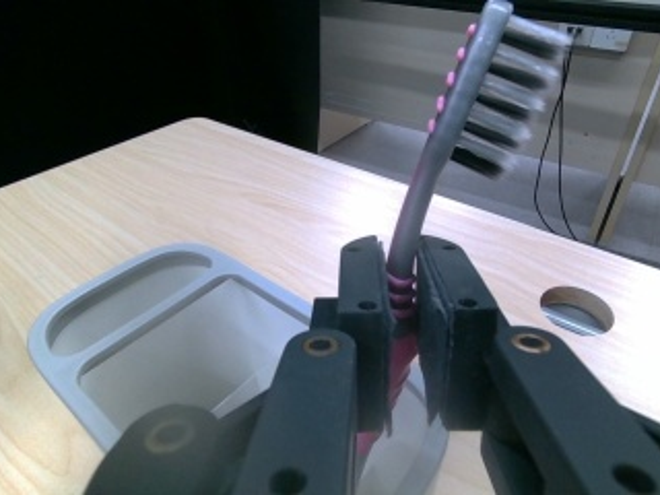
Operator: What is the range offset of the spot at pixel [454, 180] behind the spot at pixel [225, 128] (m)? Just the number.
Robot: 1.126
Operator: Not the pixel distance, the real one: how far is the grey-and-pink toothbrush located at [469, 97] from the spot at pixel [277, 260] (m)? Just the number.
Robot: 0.301
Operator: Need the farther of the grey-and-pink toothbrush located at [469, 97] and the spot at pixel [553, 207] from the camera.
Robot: spot at pixel [553, 207]
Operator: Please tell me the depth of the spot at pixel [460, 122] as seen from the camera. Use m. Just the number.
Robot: 0.091
